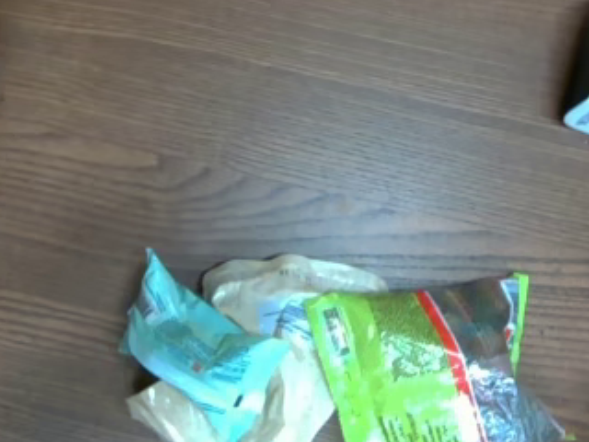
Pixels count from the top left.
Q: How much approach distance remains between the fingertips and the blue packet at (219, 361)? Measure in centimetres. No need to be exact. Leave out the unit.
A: 21
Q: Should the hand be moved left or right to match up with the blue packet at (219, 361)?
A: left
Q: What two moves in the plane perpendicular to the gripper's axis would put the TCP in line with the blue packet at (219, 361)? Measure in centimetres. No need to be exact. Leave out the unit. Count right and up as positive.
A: [-3, -20]
